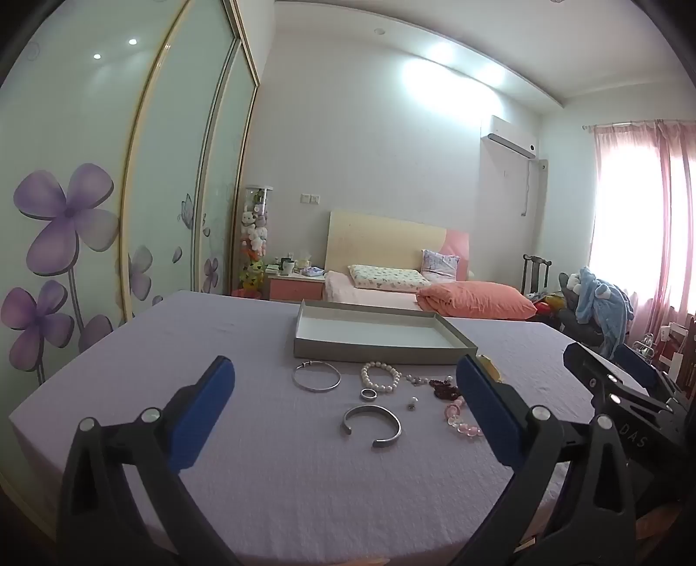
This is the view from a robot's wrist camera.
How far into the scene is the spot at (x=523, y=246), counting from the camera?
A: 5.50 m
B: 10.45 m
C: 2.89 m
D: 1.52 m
C: 2.89 m

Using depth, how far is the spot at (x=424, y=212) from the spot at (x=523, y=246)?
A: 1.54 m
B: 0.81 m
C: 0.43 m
A: 1.54 m

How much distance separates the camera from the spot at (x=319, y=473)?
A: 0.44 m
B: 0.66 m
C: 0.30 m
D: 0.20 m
D: 0.20 m

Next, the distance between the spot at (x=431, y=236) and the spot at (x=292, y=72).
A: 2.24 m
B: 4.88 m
A: 2.24 m

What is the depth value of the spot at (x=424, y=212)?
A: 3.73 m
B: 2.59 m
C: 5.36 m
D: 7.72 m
B: 2.59 m

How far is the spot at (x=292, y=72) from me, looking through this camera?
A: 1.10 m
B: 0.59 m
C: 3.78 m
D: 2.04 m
D: 2.04 m

